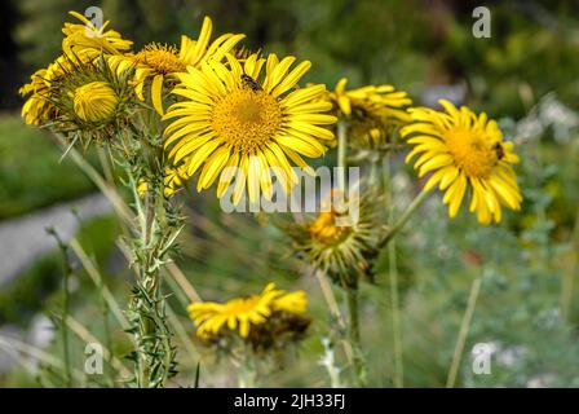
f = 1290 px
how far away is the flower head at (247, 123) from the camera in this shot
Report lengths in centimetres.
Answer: 48.3
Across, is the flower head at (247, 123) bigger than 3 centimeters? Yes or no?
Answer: Yes.
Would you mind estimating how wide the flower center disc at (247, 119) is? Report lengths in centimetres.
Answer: 2.6
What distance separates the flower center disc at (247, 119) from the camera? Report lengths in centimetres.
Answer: 48.3
